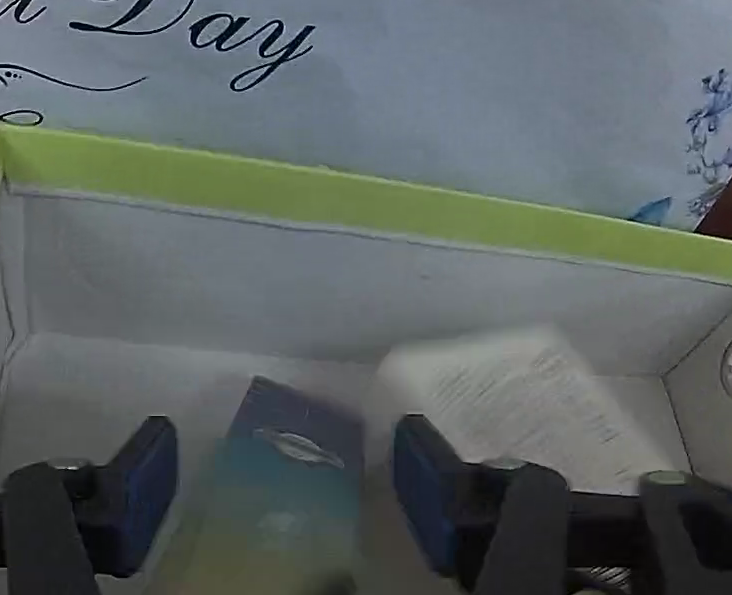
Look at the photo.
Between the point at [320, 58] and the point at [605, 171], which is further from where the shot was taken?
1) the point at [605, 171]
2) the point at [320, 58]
1
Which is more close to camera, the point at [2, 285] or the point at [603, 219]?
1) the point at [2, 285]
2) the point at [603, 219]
1
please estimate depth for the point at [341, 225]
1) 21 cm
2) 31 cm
1
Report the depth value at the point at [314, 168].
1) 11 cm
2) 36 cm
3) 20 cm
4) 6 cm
3
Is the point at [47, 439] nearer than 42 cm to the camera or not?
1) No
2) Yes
2
